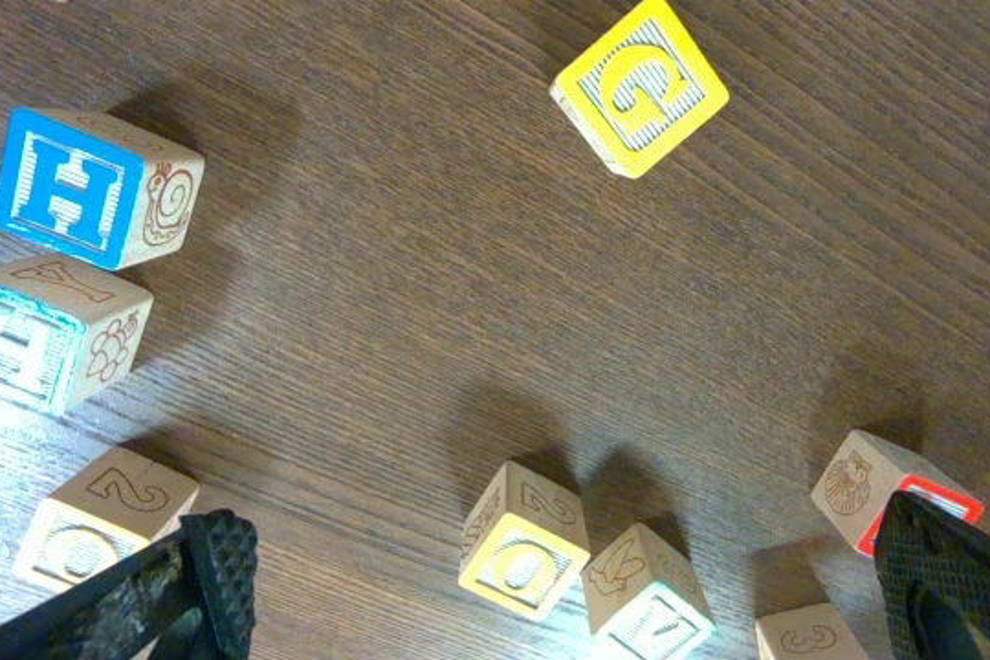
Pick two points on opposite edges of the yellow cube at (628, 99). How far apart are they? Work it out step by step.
True span: about 3.2 cm
Edge pixels: (585, 136), (694, 44)
Apparent span = sqrt((694 - 585)^2 + (136 - 44)^2) = 143 px
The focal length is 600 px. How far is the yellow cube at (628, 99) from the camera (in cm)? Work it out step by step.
Depth = focal length * true span / apparent span = 600 * 3.2 / 143 = 13.4 cm
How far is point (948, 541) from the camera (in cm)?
7.4
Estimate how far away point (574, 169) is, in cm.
17.4
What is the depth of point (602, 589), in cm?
19.9
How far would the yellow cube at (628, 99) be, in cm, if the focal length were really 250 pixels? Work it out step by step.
Depth = focal length * true span / apparent span = 250 * 3.2 / 143 = 5.6 cm
